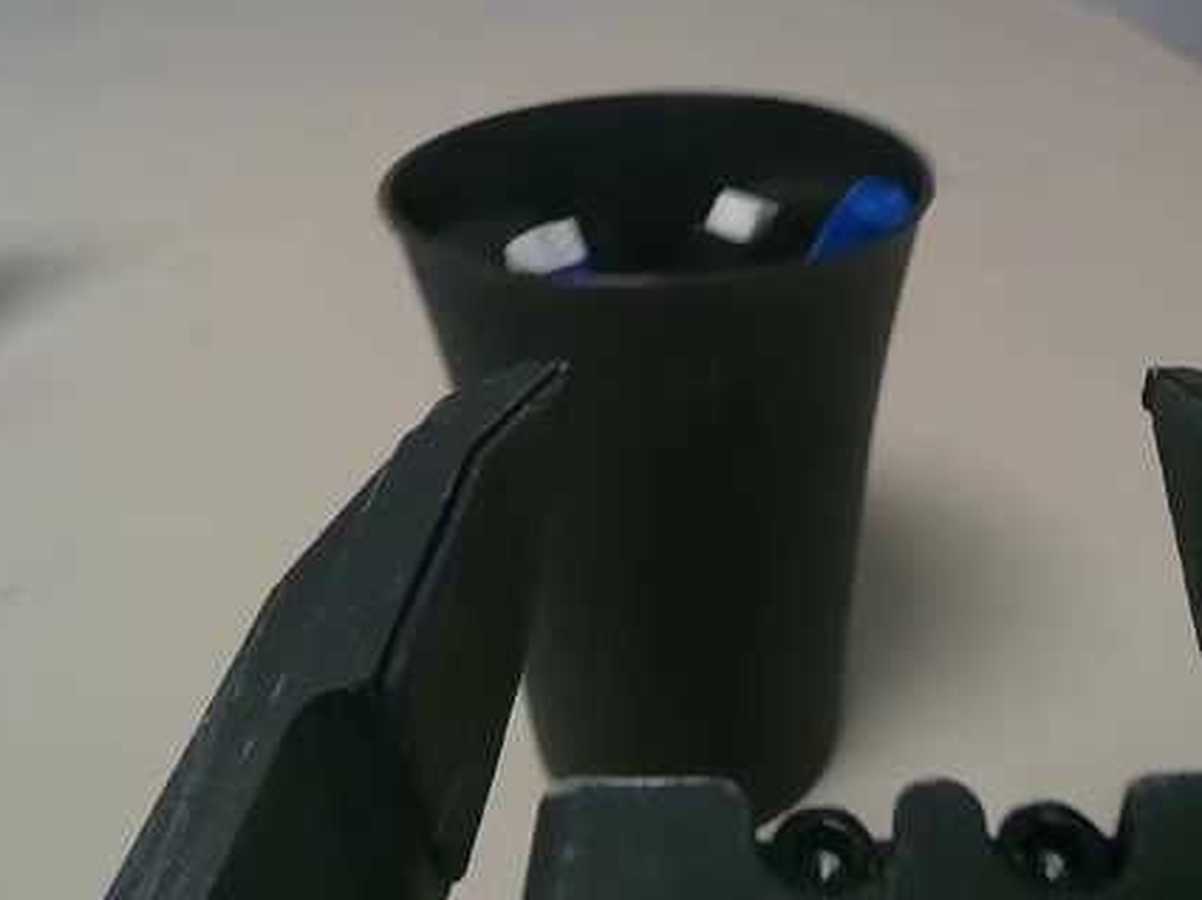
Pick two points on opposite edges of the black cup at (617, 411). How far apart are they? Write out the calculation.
Actual size ≈ 12.6 cm
Opposite edges: (554, 770), (674, 96)
Size in pixels = √((674 − 554)² + (770 − 96)²) = 685 px
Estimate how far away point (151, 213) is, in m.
0.470
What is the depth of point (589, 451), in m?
0.153
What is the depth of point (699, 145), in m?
0.209
